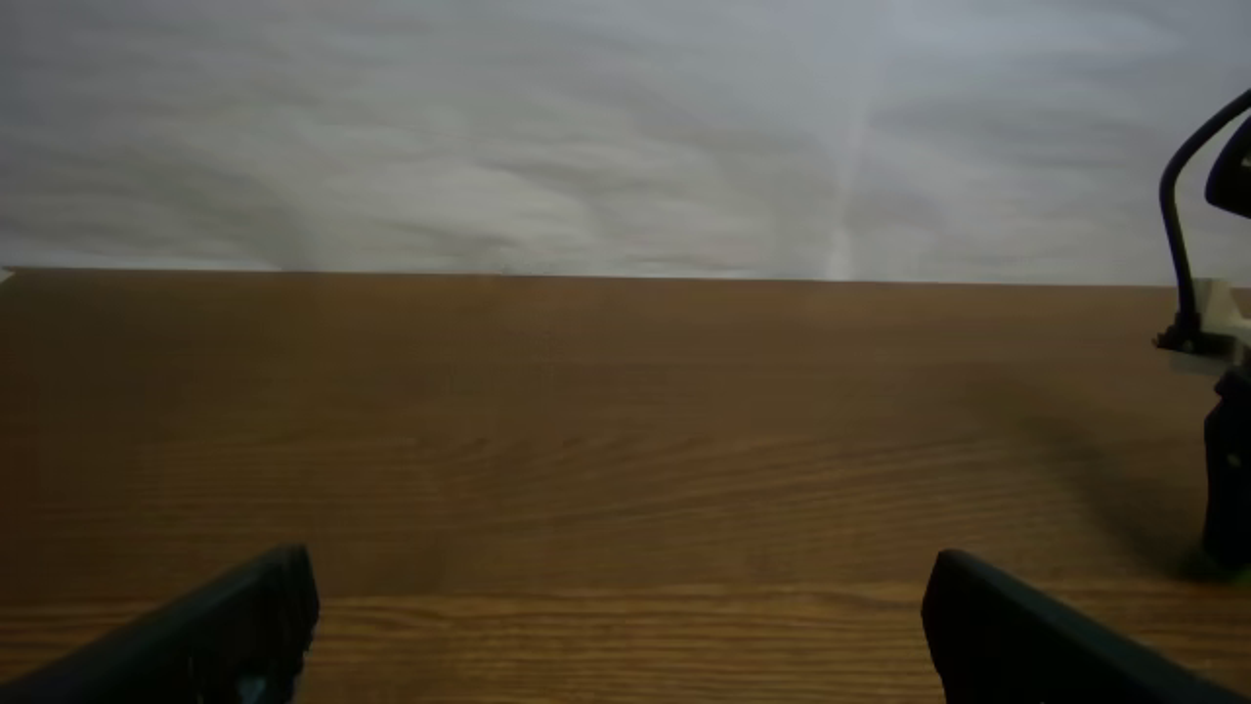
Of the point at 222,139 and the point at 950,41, the point at 950,41 is higher.
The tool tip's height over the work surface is 17.4 cm.
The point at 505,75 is 18.8 cm above the work surface.
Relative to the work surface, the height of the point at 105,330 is 0.0 cm.
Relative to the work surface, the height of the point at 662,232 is 4.8 cm.
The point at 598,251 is 2.6 cm above the work surface.
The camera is 25.3 cm above the work surface.
